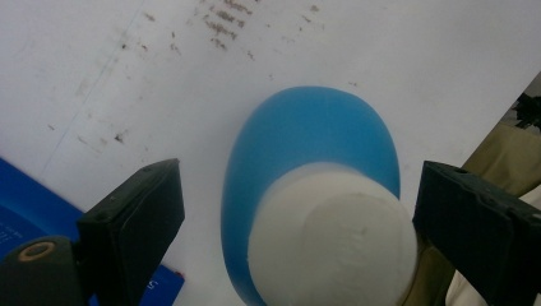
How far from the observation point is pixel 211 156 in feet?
0.782

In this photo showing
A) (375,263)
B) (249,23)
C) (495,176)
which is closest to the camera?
(375,263)

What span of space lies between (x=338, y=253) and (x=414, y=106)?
0.226m

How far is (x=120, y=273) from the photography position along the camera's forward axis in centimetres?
6.2

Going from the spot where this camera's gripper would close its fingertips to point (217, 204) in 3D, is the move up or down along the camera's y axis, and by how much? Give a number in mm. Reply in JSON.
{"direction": "down", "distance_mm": 38}

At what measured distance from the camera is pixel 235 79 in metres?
0.229

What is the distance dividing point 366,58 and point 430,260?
321mm

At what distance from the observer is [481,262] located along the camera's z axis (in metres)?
0.069

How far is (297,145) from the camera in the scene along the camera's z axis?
2.66 inches

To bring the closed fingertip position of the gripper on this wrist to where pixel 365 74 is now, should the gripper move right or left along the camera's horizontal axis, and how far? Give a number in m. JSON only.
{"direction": "right", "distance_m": 0.069}

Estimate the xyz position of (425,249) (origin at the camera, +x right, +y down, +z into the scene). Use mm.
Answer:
(225, 140, 400)

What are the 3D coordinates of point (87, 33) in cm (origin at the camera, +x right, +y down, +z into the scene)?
(-14.9, -9.7, 22.3)

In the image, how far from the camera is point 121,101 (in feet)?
0.759

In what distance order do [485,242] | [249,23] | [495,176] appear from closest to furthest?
1. [485,242]
2. [249,23]
3. [495,176]

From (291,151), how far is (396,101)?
0.200 metres

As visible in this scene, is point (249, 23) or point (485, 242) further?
point (249, 23)

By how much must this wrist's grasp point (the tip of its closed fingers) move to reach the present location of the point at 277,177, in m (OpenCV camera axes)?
(-0.008, -0.002, -0.051)

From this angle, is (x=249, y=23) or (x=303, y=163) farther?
(x=249, y=23)

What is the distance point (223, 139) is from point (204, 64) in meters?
0.064

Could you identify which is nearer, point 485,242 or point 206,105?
point 485,242

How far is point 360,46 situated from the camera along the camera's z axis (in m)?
0.227

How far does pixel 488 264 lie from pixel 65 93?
0.288 meters

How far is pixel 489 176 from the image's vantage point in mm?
351

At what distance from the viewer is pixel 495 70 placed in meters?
0.231

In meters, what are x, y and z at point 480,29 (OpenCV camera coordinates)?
(0.172, -0.102, 0.226)

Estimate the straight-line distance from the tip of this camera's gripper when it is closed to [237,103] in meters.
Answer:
0.134
